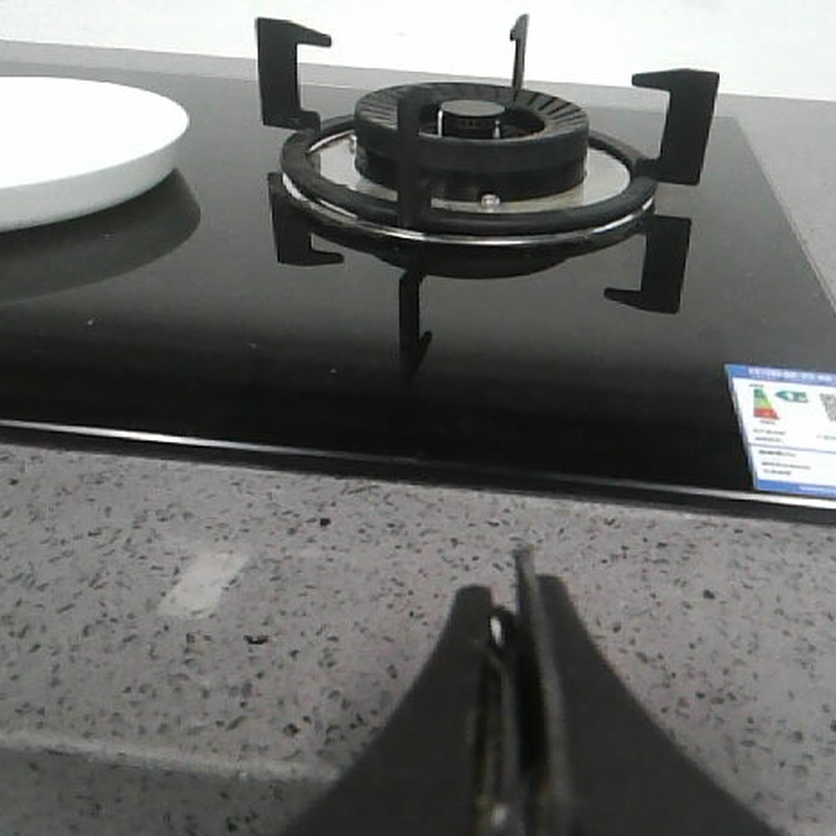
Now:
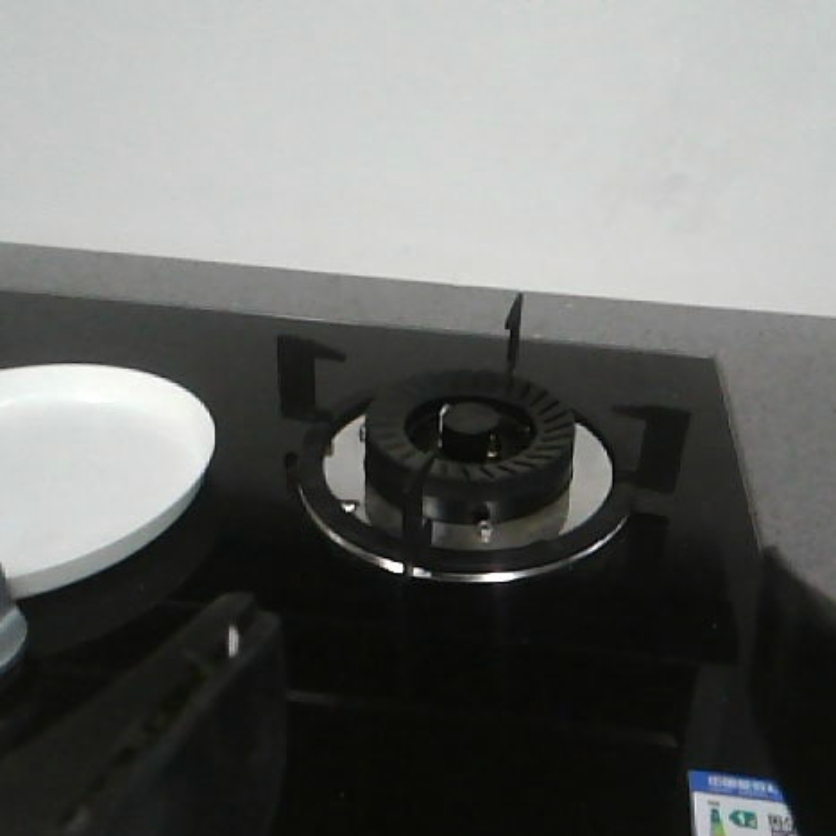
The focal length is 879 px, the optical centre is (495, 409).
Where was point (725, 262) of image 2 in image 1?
[743, 41]
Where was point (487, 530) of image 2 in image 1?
[493, 202]
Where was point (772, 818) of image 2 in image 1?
[825, 396]
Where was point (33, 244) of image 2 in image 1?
[1, 38]
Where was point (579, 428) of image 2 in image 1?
[591, 149]
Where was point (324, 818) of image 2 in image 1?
[313, 389]
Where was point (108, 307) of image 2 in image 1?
[78, 74]
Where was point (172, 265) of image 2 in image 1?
[149, 54]
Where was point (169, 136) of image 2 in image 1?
out of view
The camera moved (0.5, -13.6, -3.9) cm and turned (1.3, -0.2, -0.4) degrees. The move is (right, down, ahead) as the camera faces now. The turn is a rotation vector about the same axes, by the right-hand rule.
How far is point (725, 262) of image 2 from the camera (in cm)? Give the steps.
In image 1: (743, 41)
Lens distortion: small
With the camera's turn undone = (743, 41) rotated by (-1.3, 0.2, 0.4) degrees = (747, 66)
Shift in y = 66 - 262 = -196 px
Pixels from centre = 66 - 409 = -343 px
Depth = (focal length * move down - pixels from centre * move ahead) / shift = (879 * (-13.6) - (-343) * (-3.9)) / (-196) = (-11954.4 - 1337.7) / (-196) = -13292.1 / (-196) = 67.8 cm
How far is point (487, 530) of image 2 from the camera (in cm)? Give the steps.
In image 1: (493, 202)
Lens distortion: small
With the camera's turn undone = (493, 202) rotated by (-1.3, 0.2, 0.4) degrees = (497, 223)
Shift in y = 223 - 530 = -307 px
Pixels from centre = 223 - 409 = -186 px
Depth = (focal length * move down - pixels from centre * move ahead) / shift = (879 * (-13.6) - (-186) * (-3.9)) / (-307) = (-11954.4 - 725.4) / (-307) = -12679.8 / (-307) = 41.3 cm
